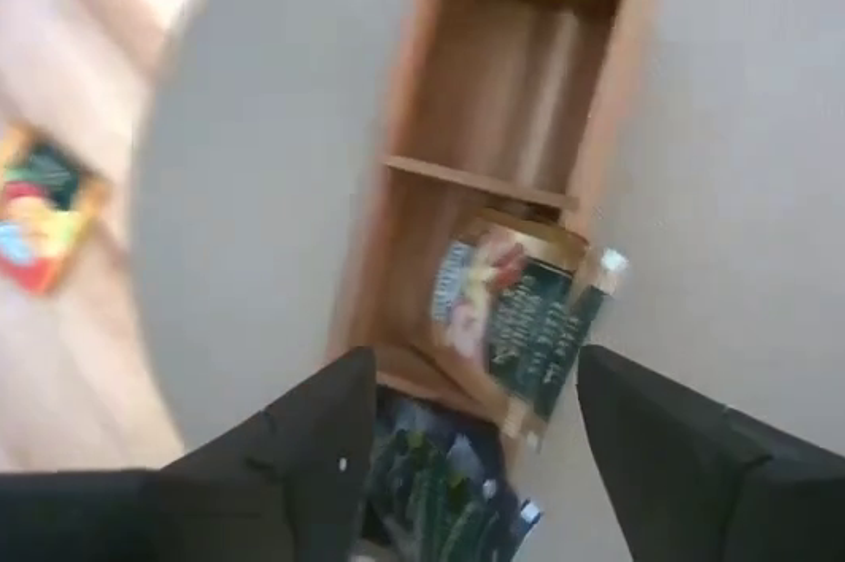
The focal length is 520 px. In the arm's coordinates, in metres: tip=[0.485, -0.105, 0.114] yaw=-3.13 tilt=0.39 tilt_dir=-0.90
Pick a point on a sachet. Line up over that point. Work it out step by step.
Sachet: at (517, 315)
Where the gripper would land: (508, 330)
Offset right in the image: about 0.003 m
Offset up in the image: about 0.005 m
Image right, in the arm's axes = (cos(yaw), sin(yaw)) = (cos(-3.13), sin(-3.13)) = (-1.000, -0.012)
Image up, in the arm's axes = (-sin(yaw), cos(yaw)) = (0.012, -1.000)
Move = offset right * image right + offset up * image up = 0.003 * (-1.000, -0.012) + 0.005 * (0.012, -1.000) = (-0.003, -0.005) m
New position = tip + move = (0.485, -0.105) + (-0.003, -0.005) = (0.482, -0.110) m
Length of the move = sqrt((-0.003)^2 + (-0.005)^2) = 0.006 m
Lined up before the move (within 0.02 m)? 0.006 < 0.02, so yes
